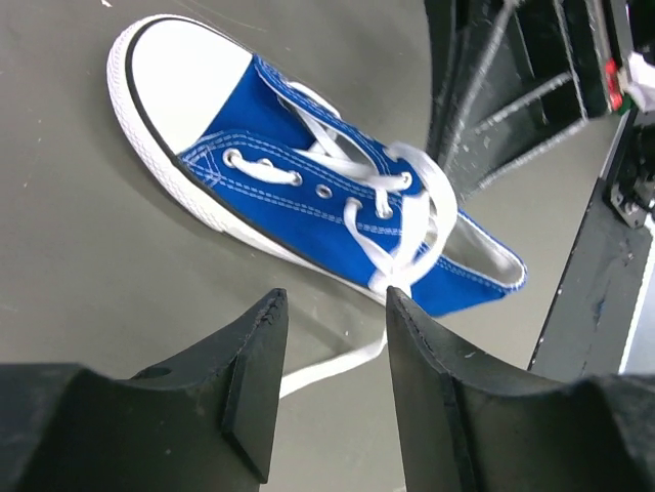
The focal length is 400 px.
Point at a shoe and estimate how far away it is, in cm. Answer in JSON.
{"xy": [253, 153], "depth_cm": 20.3}
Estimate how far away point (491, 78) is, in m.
0.16
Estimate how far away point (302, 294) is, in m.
0.25
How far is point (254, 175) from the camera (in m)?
0.20
